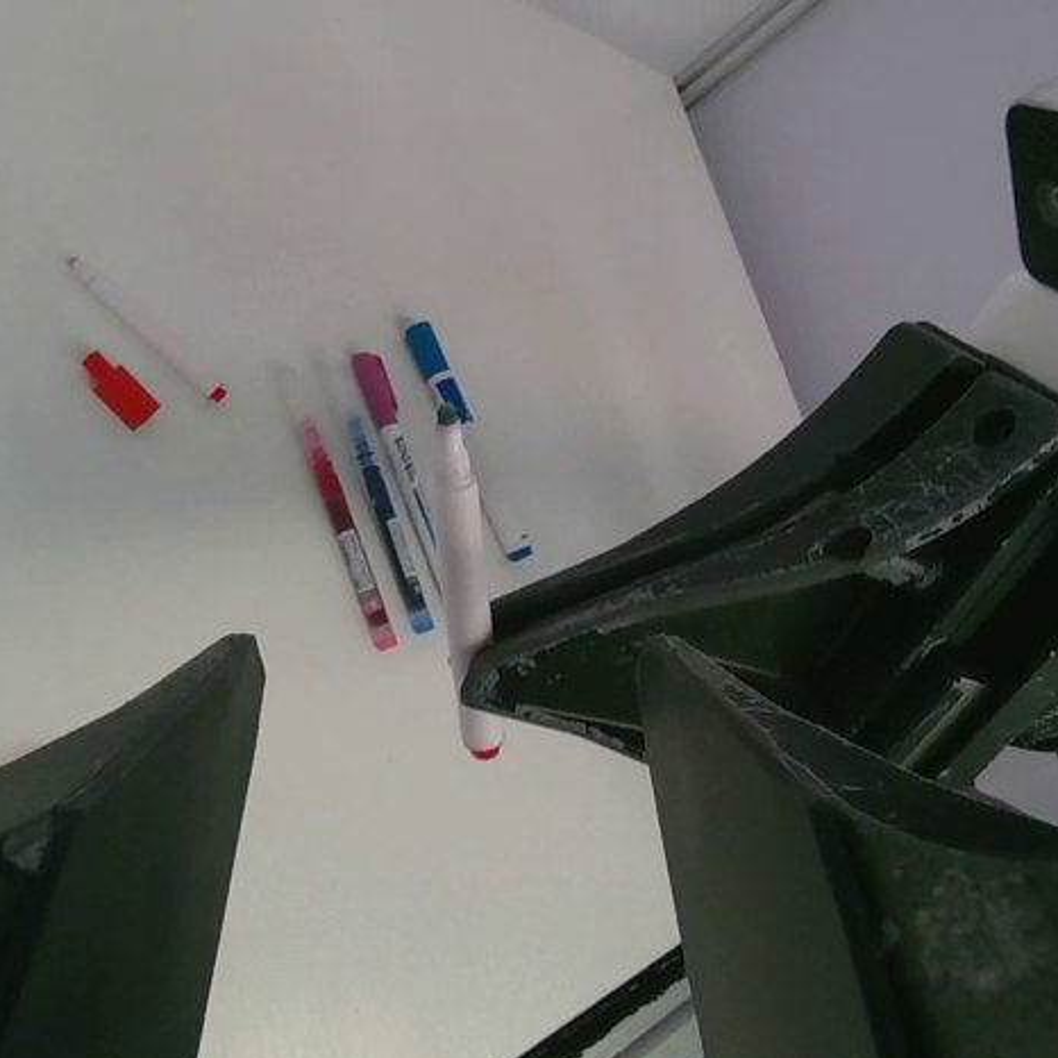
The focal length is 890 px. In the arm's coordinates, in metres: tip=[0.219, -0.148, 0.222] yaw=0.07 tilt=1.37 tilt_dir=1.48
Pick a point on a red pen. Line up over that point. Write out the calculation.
Red pen: at (321, 464)
Going straight down, the gripper lands at: (46, 810)
Gap right in the picture ≈ 0.094 m
Gap up in the picture ≈ 0.169 m
Picture right, in the arm's axes = (cos(yaw), sin(yaw)) = (cos(0.07), sin(0.07)) = (0.998, 0.070)
Picture up, in the arm's axes = (-sin(yaw), cos(yaw)) = (-0.070, 0.998)
Move = gap right × picture right + gap up × picture up = 0.094 × (0.998, 0.070) + 0.169 × (-0.070, 0.998) = (0.082, 0.175) m
Target = tip + move = (0.219, -0.148) + (0.082, 0.175) = (0.301, 0.027) m
Distance to move = √(0.082² + 0.175²) = 0.193 m
Lined up already (within 0.02 m)? 0.193 ≥ 0.02, so no
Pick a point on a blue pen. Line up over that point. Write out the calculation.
Blue pen: at (432, 362)
Going straight down, the gripper lands at: (46, 810)
Gap right in the picture ≈ 0.156 m
Gap up in the picture ≈ 0.254 m
Picture right, in the arm's axes = (cos(yaw), sin(yaw)) = (cos(0.07), sin(0.07)) = (0.998, 0.070)
Picture up, in the arm's axes = (-sin(yaw), cos(yaw)) = (-0.070, 0.998)
Move = gap right × picture right + gap up × picture up = 0.156 × (0.998, 0.070) + 0.254 × (-0.070, 0.998) = (0.138, 0.264) m
Target = tip + move = (0.219, -0.148) + (0.138, 0.264) = (0.357, 0.116) m
Distance to move = √(0.138² + 0.264²) = 0.298 m
Lined up already (within 0.02 m)? 0.298 ≥ 0.02, so no
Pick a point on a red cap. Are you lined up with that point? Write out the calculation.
Red cap: at (123, 396)
Going straight down, the gripper lands at: (46, 810)
Gap right in the picture ≈ -0.003 m
Gap up in the picture ≈ 0.164 m
Picture right, in the arm's axes = (cos(yaw), sin(yaw)) = (cos(0.07), sin(0.07)) = (0.998, 0.070)
Picture up, in the arm's axes = (-sin(yaw), cos(yaw)) = (-0.070, 0.998)
Move = gap right × picture right + gap up × picture up = -0.003 × (0.998, 0.070) + 0.164 × (-0.070, 0.998) = (-0.014, 0.163) m
Target = tip + move = (0.219, -0.148) + (-0.014, 0.163) = (0.205, 0.015) m
Distance to move = √((-0.014)² + 0.163²) = 0.164 m
Lined up (within 0.02 m)? 0.164 ≥ 0.02, so no
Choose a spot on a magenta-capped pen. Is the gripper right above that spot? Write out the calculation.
Magenta-capped pen: at (371, 373)
Going straight down, the gripper lands at: (46, 810)
Gap right in the picture ≈ 0.117 m
Gap up in the picture ≈ 0.230 m
Picture right, in the arm's axes = (cos(yaw), sin(yaw)) = (cos(0.07), sin(0.07)) = (0.998, 0.070)
Picture up, in the arm's axes = (-sin(yaw), cos(yaw)) = (-0.070, 0.998)
Move = gap right × picture right + gap up × picture up = 0.117 × (0.998, 0.070) + 0.230 × (-0.070, 0.998) = (0.101, 0.238) m
Target = tip + move = (0.219, -0.148) + (0.101, 0.238) = (0.320, 0.090) m
Distance to move = √(0.101² + 0.238²) = 0.259 m
Lined up (within 0.02 m)? 0.259 ≥ 0.02, so no
